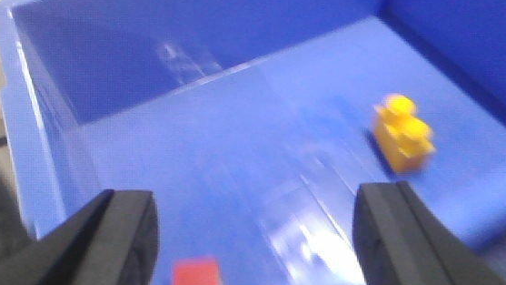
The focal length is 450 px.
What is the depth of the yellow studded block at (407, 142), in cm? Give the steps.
Real size ≈ 7.2 cm
Endpoints: (384, 100), (421, 167)
Size in the image = √((421 − 384)² + (167 − 100)²) = 77 px
Distance from the camera = focal length × real size ÷ size in the image = 450 × 7.2 ÷ 77 = 42.1 cm
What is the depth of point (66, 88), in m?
0.46
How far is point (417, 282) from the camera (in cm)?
7.8
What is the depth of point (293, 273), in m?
0.38
